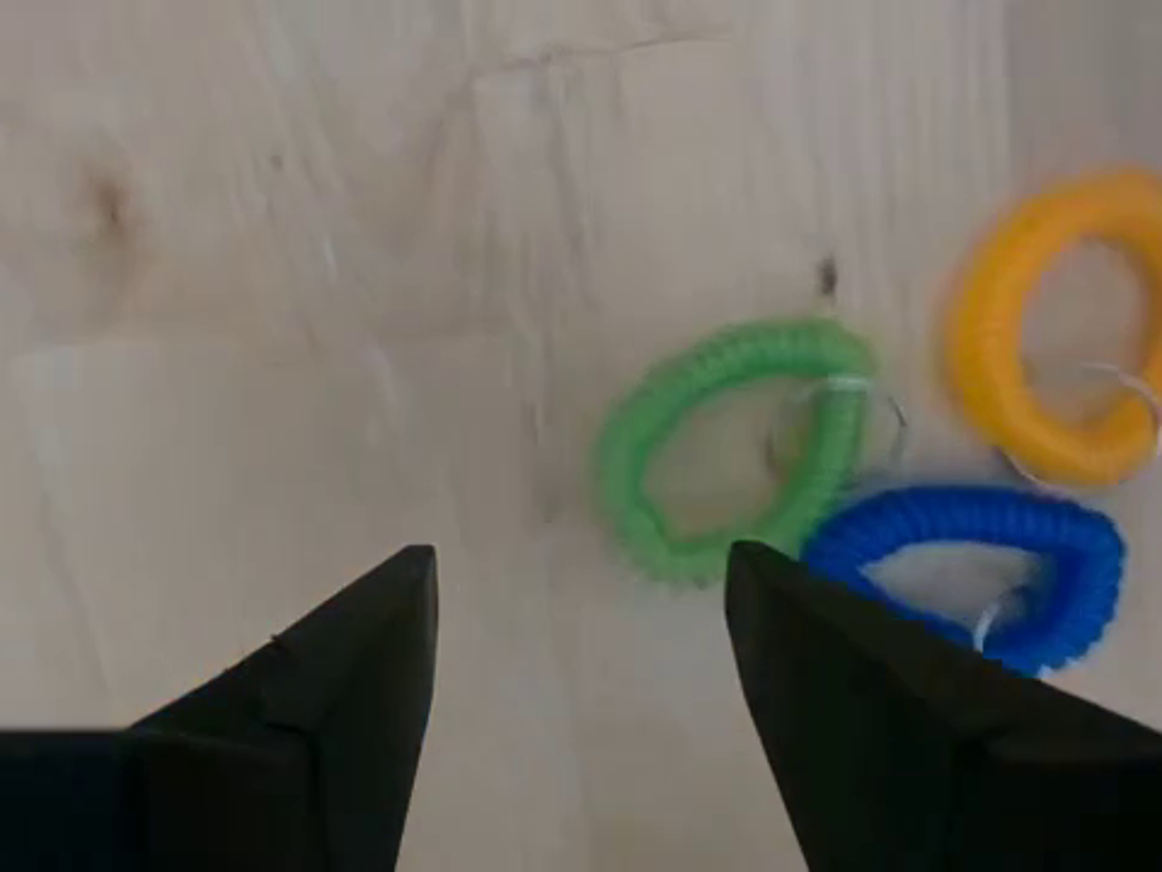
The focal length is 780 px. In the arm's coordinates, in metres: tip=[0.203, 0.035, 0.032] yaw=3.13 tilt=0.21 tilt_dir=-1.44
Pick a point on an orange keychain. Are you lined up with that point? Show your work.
Orange keychain: pixel (1080, 328)
Going straight down, the gripper lands at: (564, 514)
Gap right in the picture ≈ 0.091 m
Gap up in the picture ≈ 0.034 m
Picture right, in the arm's axes = (cos(yaw), sin(yaw)) = (cos(3.13), sin(3.13)) = (-1.000, 0.012)
Picture up, in the arm's axes = (-sin(yaw), cos(yaw)) = (-0.012, -1.000)
Move = gap right * picture right + gap up * picture up = 0.091 * (-1.000, 0.012) + 0.034 * (-0.012, -1.000) = (-0.091, -0.033) m
Target = tip + move = (0.203, 0.035) + (-0.091, -0.033) = (0.112, 0.002) m
Distance to move = sqrt((-0.091)^2 + (-0.033)^2) = 0.097 m
Lined up (within 0.02 m)? 0.097 >= 0.02, so no
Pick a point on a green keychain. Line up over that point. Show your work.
Green keychain: pixel (737, 454)
Going straight down, the gripper lands at: (564, 514)
Gap right in the picture ≈ 0.031 m
Gap up in the picture ≈ 0.011 m
Picture right, in the arm's axes = (cos(yaw), sin(yaw)) = (cos(3.13), sin(3.13)) = (-1.000, 0.012)
Picture up, in the arm's axes = (-sin(yaw), cos(yaw)) = (-0.012, -1.000)
Move = gap right * picture right + gap up * picture up = 0.031 * (-1.000, 0.012) + 0.011 * (-0.012, -1.000) = (-0.031, -0.011) m
Target = tip + move = (0.203, 0.035) + (-0.031, -0.011) = (0.172, 0.024) m
Distance to move = sqrt((-0.031)^2 + (-0.011)^2) = 0.033 m
Lined up already (within 0.02 m)? 0.033 >= 0.02, so no
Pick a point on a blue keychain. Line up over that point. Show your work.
Blue keychain: pixel (962, 575)
Going straight down, the gripper lands at: (564, 514)
Gap right in the picture ≈ 0.073 m
Gap up in the picture ≈ -0.010 m
Picture right, in the arm's axes = (cos(yaw), sin(yaw)) = (cos(3.13), sin(3.13)) = (-1.000, 0.012)
Picture up, in the arm's axes = (-sin(yaw), cos(yaw)) = (-0.012, -1.000)
Move = gap right * picture right + gap up * picture up = 0.073 * (-1.000, 0.012) + (-0.010) * (-0.012, -1.000) = (-0.073, 0.011) m
Target = tip + move = (0.203, 0.035) + (-0.073, 0.011) = (0.130, 0.046) m
Distance to move = sqrt((-0.073)^2 + 0.011^2) = 0.074 m
Lined up already (within 0.02 m)? 0.074 >= 0.02, so no
